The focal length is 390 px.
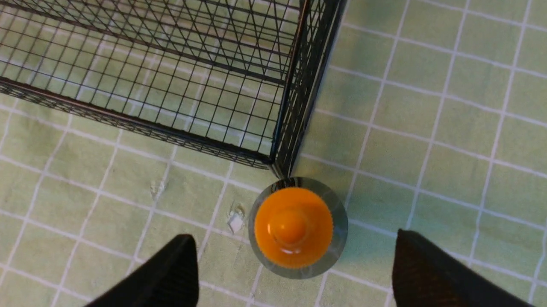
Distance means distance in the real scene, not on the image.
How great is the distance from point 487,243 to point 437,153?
3.05 inches

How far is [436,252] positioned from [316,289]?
0.212 meters

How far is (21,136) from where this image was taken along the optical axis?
1.100ft

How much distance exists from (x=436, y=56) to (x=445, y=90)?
31mm

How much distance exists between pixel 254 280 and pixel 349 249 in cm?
7.7

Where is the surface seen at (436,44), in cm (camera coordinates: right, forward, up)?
(13.2, 33.2, 9.9)

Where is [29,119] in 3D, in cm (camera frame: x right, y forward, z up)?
(-21.9, 33.8, 3.6)

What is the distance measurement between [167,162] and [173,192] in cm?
2.6

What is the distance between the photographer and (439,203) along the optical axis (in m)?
0.304

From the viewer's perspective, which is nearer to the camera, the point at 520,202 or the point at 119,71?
the point at 520,202

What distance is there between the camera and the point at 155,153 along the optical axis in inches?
12.75

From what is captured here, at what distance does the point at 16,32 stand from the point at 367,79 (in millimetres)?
322

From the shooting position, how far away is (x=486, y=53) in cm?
32.9

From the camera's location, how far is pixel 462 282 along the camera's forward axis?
0.084m

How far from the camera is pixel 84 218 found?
31.7cm

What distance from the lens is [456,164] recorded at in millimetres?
310

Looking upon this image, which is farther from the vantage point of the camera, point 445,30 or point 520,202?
point 445,30

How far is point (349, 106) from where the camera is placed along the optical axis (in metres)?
0.324

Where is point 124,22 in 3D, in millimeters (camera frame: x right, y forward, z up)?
(-140, 349, 124)

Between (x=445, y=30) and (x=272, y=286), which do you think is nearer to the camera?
(x=272, y=286)

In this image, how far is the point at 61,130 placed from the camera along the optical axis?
334mm
